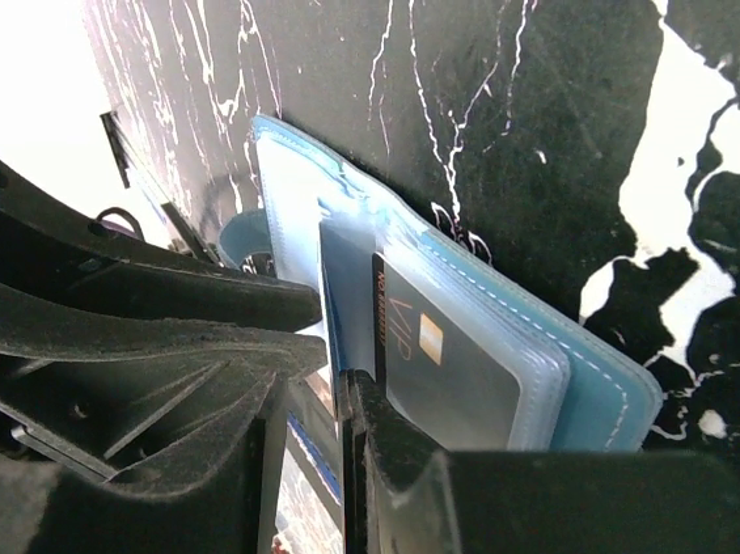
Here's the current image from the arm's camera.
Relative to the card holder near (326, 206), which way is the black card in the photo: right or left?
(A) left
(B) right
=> (B) right
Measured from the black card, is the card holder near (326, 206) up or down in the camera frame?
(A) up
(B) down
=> (A) up
